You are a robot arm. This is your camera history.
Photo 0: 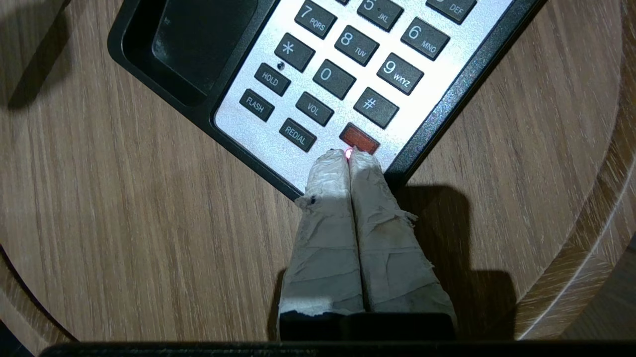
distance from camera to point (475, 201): 150 mm
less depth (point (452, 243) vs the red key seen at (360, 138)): the red key seen at (360, 138)
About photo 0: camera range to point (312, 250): 80 mm
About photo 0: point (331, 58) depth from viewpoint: 128 mm
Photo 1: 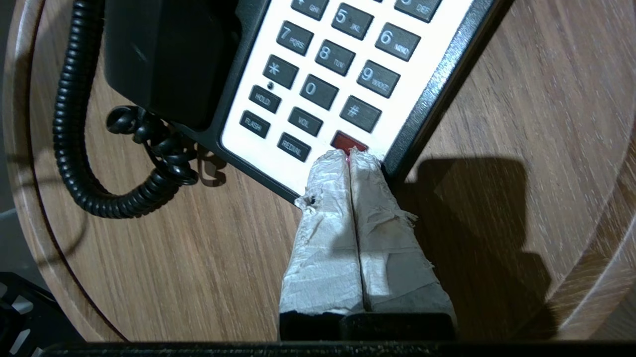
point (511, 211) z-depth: 149 mm
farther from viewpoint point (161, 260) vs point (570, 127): point (161, 260)
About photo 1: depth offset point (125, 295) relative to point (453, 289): 65 mm
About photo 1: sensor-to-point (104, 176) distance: 226 mm
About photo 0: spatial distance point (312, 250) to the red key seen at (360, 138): 60 mm
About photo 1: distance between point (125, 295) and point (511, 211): 248 mm
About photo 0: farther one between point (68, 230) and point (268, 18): point (68, 230)
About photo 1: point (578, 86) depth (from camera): 139 mm
